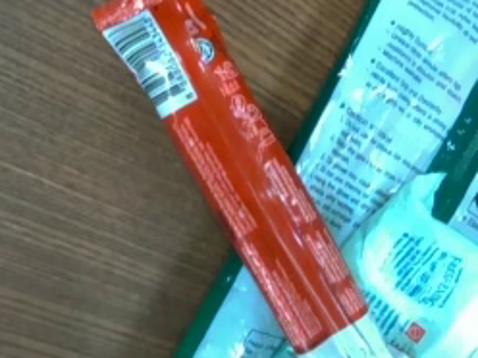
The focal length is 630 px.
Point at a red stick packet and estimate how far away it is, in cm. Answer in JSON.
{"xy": [157, 25], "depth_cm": 19.2}
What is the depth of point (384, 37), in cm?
21.7
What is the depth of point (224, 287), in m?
0.209
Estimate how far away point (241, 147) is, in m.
0.191
